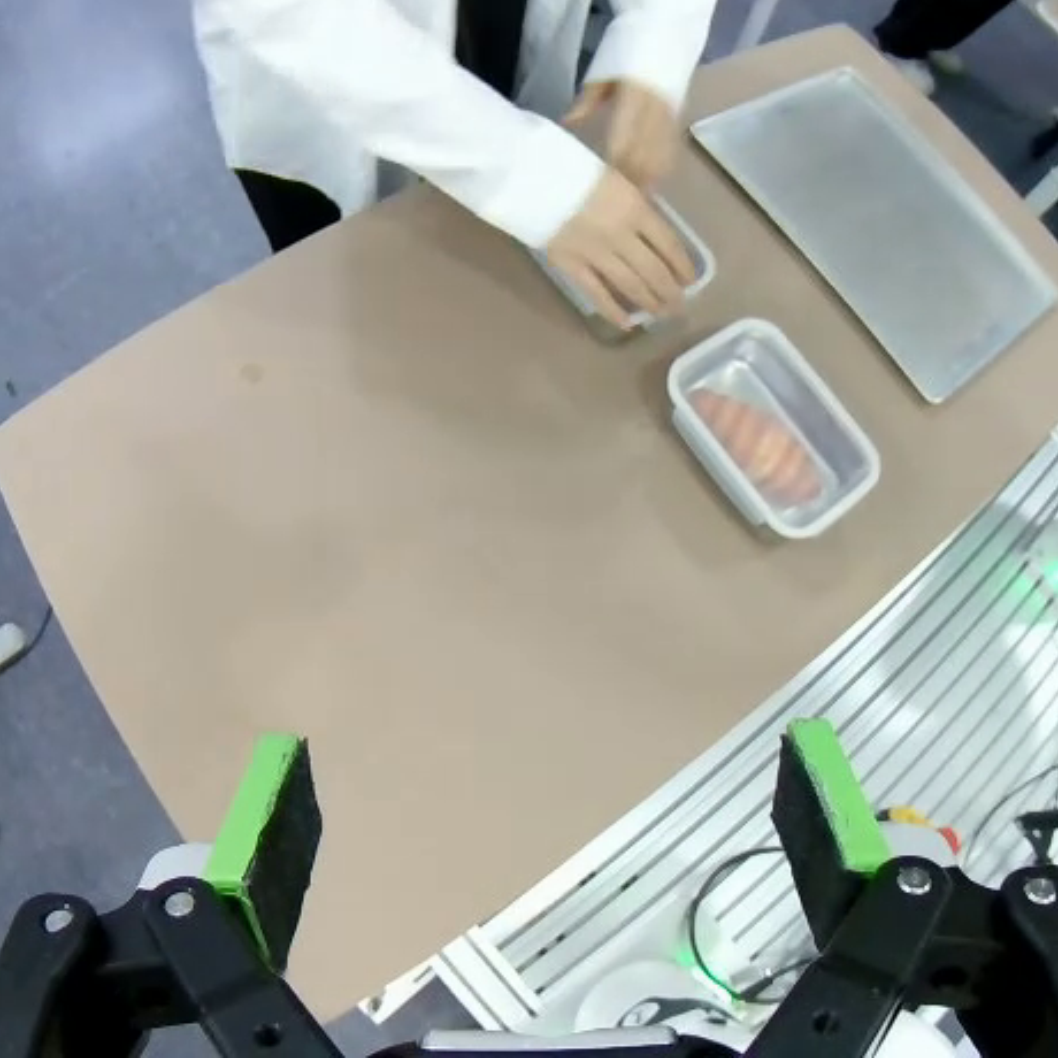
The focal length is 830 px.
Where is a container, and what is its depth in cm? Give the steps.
Position in the image: (760, 419)
Opposite edges: (699, 344), (838, 518)
Apparent size = √((838 - 699)² + (518 - 344)²) = 223 px
Actual size ≈ 19.5 cm
Depth = focal length × actual size / apparent size = 830 × 19.5 / 223 = 72.6 cm
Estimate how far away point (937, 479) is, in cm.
78.2
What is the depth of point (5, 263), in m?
1.59
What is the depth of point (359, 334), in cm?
73.3
